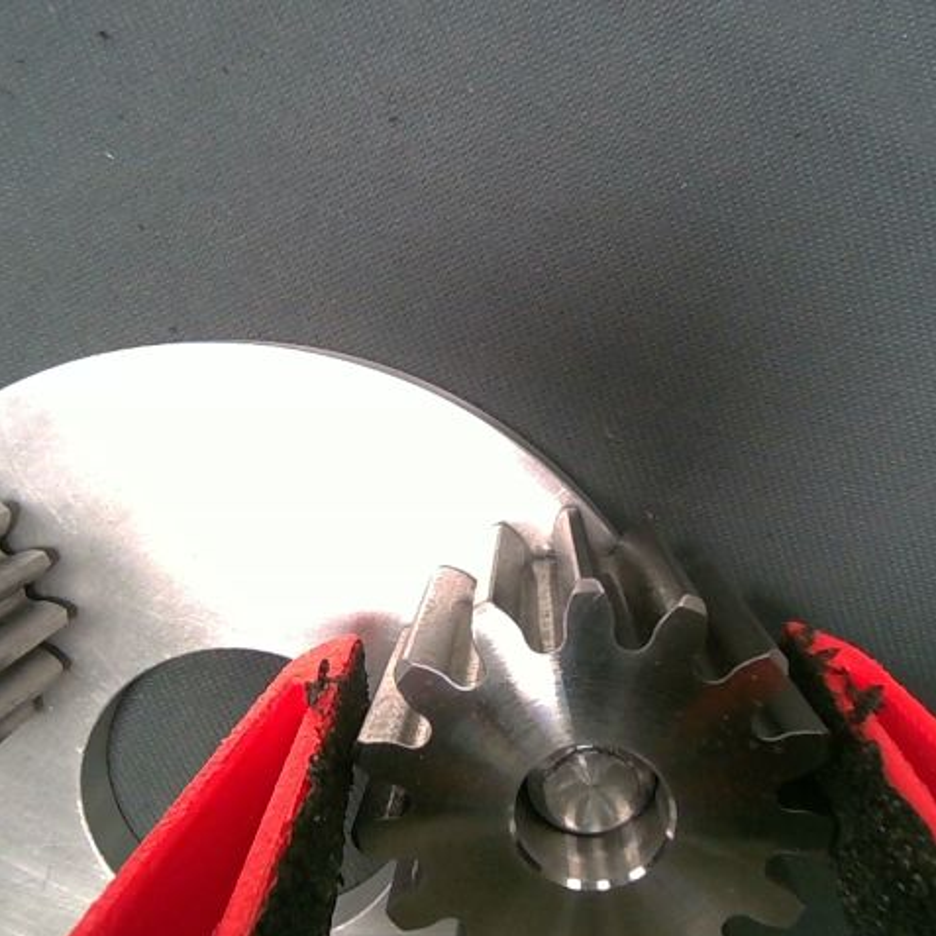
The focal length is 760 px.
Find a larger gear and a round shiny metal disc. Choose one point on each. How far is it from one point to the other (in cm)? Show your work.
Larger gear: at (579, 746), depth ≈ 7.6 cm
Round shiny metal disc: at (230, 495), depth ≈ 10.3 cm
Offset across the image ≈ 5.1 cm
Depth offset = 10.3 - 7.6 = 2.7 cm
Total distance = √(offset across the image² + depth offset²) = √(5.1² + 2.7²) = 5.8 cm
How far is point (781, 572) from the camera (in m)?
0.110
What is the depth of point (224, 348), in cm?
10.0
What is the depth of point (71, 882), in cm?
11.6
